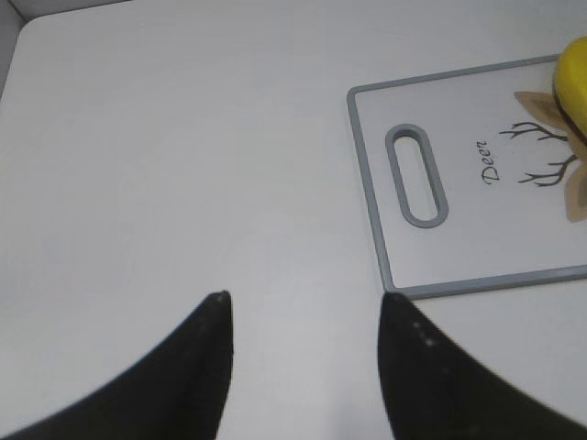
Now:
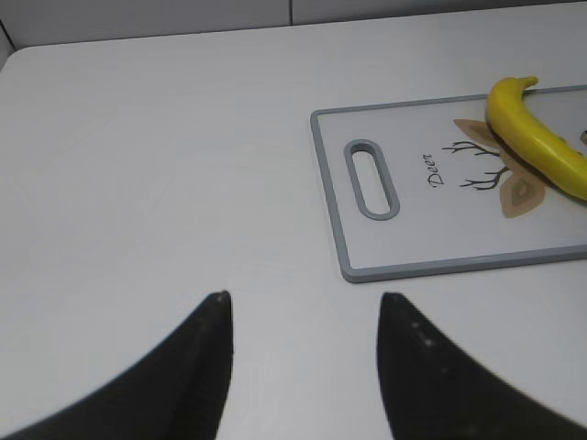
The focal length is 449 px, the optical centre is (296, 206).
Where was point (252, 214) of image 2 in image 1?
[287, 220]
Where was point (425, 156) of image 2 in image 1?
[479, 143]
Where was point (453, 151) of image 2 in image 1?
[512, 136]
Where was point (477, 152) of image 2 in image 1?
[541, 136]
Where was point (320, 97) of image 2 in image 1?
[358, 66]
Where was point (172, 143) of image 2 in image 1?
[199, 134]
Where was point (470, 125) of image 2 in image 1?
[534, 99]
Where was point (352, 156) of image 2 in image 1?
[394, 145]
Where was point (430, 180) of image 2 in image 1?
[484, 175]
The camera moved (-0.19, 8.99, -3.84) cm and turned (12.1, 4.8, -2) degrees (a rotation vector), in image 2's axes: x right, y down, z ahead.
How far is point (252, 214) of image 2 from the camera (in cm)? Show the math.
Same point in image 1: (287, 220)
Lens distortion: small
Corrected for the turn = (287, 220) rotated by (-12.1, -4.8, 2) degrees = (246, 316)
Shift in y = 316 - 214 = 102 px
Pixels from centre = 316 - 206 = 110 px
Depth = (focal length * move down - pixels from centre * move ahead) / shift = (449 * 8.99 - 110 * (-3.84)) / 102 = (4036.51 - (-422.4)) / 102 = 4458.91 / 102 = 43.7 cm
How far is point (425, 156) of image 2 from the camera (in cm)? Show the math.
Same point in image 1: (479, 143)
Lens distortion: small
Corrected for the turn = (479, 143) rotated by (-12.1, -4.8, 2) degrees = (436, 244)
Shift in y = 244 - 156 = 88 px
Pixels from centre = 244 - 206 = 38 px
Depth = (focal length * move down - pixels from centre * move ahead) / shift = (449 * 8.99 - 38 * (-3.84)) / 88 = (4036.51 - (-145.92)) / 88 = 4182.43 / 88 = 47.5 cm
